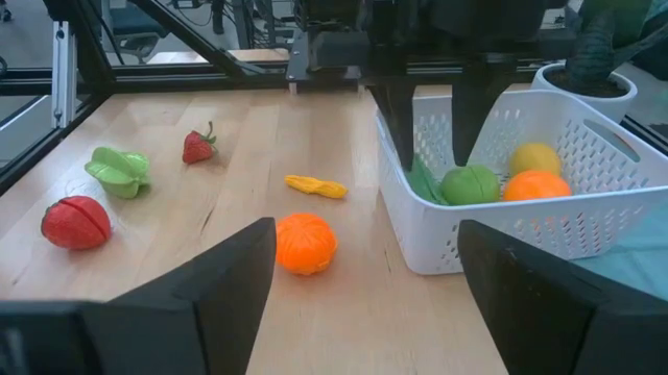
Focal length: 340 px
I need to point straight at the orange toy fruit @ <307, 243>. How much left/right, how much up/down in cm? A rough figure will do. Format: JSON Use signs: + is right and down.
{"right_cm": -3, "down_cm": 8}
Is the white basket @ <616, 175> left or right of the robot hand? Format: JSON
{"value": "right"}
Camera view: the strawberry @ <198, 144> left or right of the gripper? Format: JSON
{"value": "left"}
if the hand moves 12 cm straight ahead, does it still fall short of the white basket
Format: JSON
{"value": true}
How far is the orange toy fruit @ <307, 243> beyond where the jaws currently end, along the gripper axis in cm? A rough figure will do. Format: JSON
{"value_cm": 13}
